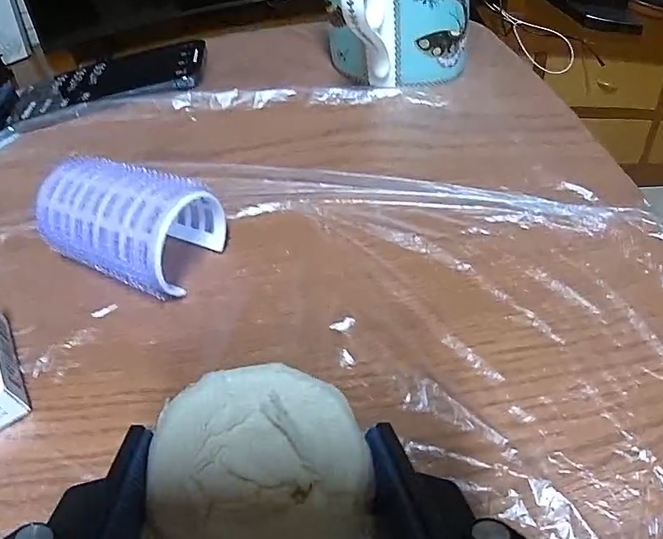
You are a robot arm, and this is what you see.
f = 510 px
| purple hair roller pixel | x=125, y=225 |
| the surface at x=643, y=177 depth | 146 centimeters. |
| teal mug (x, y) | x=399, y=2 |
